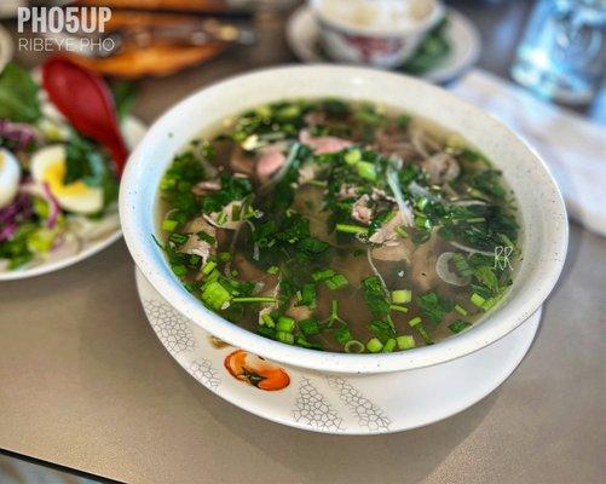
Which object lies further away from the lens, the red plastic spoon at pixel [85, 104] or the bowl of pho at pixel [341, 218]?
Options: the red plastic spoon | the bowl of pho
=> the red plastic spoon
Which object lies further away from the lens, the hard boiled egg half at pixel [56, 184] or the white saucer under bowl at pixel [335, 390]?
Options: the white saucer under bowl | the hard boiled egg half
=> the hard boiled egg half
Which object lies further away from the lens, pixel [108, 9] or pixel [538, 368]?
Options: pixel [538, 368] | pixel [108, 9]
=> pixel [108, 9]
Give me the depth of pixel [414, 101].
Options: 763 mm | 539 mm
=> 539 mm
